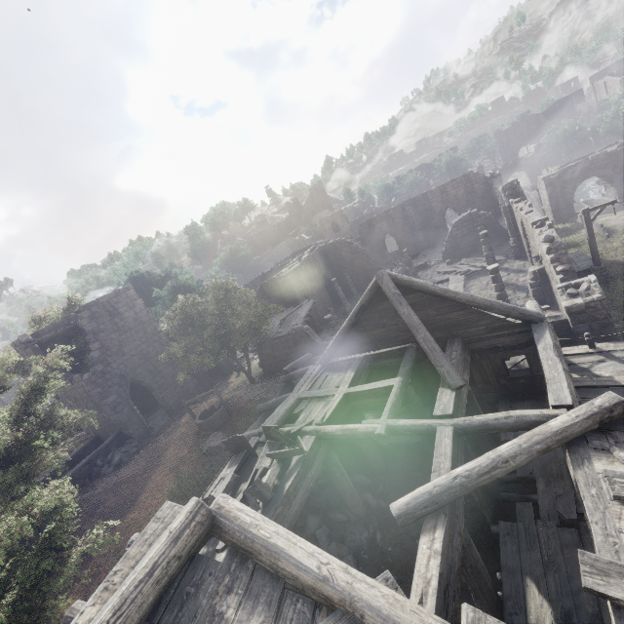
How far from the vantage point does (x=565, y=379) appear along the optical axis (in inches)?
291

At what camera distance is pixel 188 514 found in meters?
3.92

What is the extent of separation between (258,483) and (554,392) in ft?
24.0

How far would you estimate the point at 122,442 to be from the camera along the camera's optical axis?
822 inches

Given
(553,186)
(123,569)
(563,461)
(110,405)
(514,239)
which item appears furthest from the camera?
(553,186)

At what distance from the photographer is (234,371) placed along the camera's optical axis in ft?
95.9

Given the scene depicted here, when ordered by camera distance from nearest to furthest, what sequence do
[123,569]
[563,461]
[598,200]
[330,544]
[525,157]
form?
[123,569], [563,461], [330,544], [598,200], [525,157]

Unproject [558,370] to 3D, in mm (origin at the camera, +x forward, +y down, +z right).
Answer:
(7820, 1454, 6171)

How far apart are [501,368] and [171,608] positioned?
38.0 ft

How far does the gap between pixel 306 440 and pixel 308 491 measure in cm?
143

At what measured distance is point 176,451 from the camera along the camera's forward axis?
17.1 metres

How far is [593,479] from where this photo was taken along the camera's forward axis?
5219mm

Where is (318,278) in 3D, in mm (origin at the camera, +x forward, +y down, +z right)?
(35594, -3837, 723)

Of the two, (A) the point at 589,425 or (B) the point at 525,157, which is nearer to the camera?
(A) the point at 589,425

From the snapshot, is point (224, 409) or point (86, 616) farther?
point (224, 409)

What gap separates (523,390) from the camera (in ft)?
37.6

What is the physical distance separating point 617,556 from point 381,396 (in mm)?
6689

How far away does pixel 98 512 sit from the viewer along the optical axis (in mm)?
14164

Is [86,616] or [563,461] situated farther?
[563,461]

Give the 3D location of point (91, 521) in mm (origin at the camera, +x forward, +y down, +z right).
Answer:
(13758, 9222, -9738)

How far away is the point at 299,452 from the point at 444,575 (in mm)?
4717

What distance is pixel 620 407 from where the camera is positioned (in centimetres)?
580

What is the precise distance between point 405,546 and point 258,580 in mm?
8095
